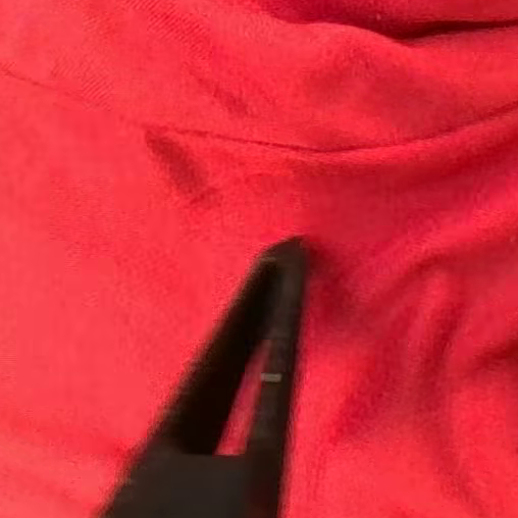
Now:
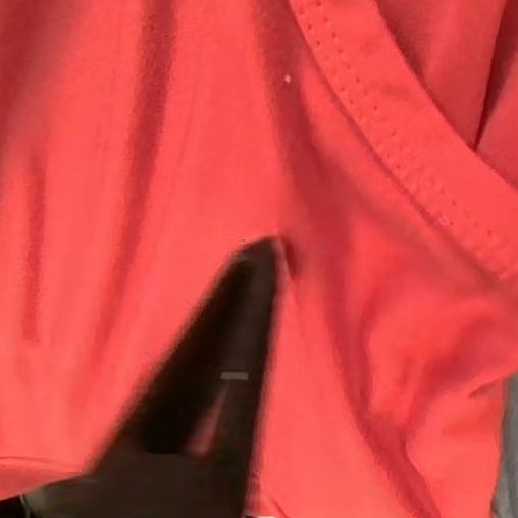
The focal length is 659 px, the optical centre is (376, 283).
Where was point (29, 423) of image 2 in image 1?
out of view
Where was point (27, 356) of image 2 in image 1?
out of view
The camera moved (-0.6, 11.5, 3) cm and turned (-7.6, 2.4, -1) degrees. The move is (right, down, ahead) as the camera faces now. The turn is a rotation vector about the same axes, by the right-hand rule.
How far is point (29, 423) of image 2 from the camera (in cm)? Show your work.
Same point in image 1: out of view, so can't triangulate
Depth ≈ 17.5 cm
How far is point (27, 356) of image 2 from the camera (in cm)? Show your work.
Same point in image 1: out of view, so can't triangulate
Depth ≈ 16.9 cm
